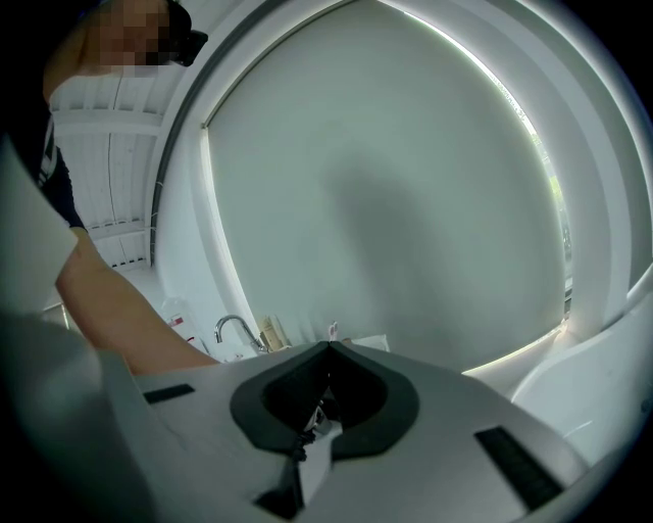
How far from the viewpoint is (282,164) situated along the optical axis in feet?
2.015

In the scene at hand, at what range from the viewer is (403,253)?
0.480 metres

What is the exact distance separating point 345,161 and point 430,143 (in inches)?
11.72

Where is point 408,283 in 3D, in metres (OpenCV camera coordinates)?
(0.275, 0.072, 0.488)

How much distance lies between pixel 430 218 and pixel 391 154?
246 mm

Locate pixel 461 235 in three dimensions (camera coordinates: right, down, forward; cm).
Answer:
(41.8, -8.4, 39.0)

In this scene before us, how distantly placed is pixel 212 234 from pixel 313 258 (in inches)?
27.70

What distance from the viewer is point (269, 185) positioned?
26.04 inches

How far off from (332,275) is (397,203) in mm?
353

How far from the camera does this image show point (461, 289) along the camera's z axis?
0.413 meters

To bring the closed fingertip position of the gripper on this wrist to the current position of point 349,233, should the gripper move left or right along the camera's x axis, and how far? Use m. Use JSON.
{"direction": "right", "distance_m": 0.084}

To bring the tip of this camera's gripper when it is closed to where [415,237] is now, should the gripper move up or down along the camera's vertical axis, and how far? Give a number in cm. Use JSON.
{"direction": "up", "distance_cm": 13.3}

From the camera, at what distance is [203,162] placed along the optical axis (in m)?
0.840

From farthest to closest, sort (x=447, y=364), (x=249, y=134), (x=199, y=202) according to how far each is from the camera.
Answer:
(x=199, y=202) > (x=249, y=134) > (x=447, y=364)

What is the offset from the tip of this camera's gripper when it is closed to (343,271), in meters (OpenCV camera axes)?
(0.065, -0.019, 0.477)

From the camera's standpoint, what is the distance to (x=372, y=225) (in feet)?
1.659

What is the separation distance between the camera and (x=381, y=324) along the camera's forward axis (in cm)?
55.7

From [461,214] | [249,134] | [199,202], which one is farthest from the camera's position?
[199,202]

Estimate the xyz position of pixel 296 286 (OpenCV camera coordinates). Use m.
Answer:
(-0.146, 0.112, 0.699)

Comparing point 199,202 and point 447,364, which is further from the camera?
point 199,202

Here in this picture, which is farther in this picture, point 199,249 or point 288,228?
point 199,249

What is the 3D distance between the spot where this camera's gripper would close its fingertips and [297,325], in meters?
0.713

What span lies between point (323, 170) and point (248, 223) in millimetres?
495

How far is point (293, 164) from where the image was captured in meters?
0.591

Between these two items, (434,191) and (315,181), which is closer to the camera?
(434,191)

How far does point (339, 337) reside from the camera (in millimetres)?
649

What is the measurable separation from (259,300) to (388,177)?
0.879 meters
